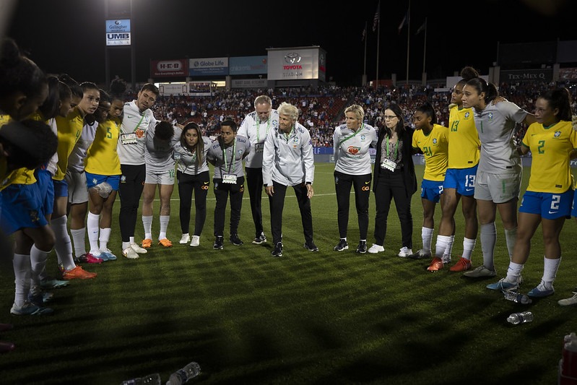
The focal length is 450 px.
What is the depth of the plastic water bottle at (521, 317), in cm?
379.1
